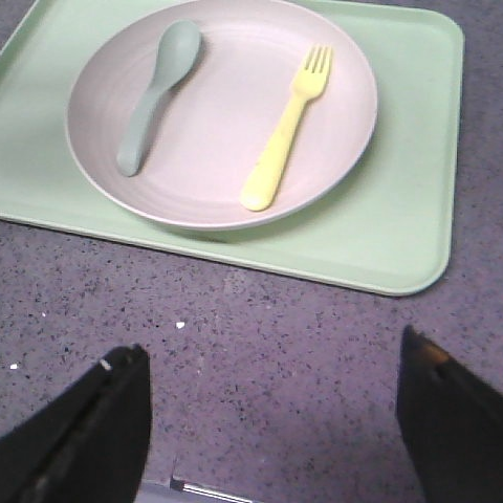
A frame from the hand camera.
In a left-right flipped copy of this picture, which side would the fork at (258, 193) be on relative to the grey-green spoon at (178, 47), left or right?
A: right
B: left
B
In image terms, which way, right or left, should the gripper shift to go from the grey-green spoon at (178, 47) over to the fork at (258, 193)?
A: left
B: right
B
